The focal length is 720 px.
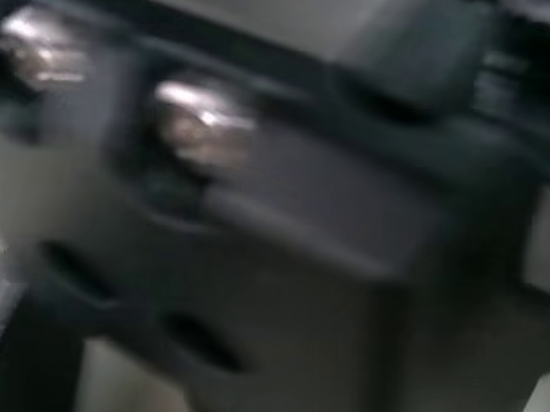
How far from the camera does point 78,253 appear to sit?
62 millimetres

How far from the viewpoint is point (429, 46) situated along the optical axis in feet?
0.157

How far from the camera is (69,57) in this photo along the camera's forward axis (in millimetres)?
54

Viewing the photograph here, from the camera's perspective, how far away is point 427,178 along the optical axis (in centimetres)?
4.5

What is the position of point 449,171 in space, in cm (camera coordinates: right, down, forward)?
(1.1, -0.2, 4.5)

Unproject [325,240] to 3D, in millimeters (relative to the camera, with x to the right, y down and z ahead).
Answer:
(3, 2, 47)

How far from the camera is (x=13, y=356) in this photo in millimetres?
69

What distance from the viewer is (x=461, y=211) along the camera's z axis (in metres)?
0.045

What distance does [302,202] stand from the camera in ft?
0.156

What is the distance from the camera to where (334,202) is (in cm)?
4.7

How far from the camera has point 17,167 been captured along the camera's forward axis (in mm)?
59
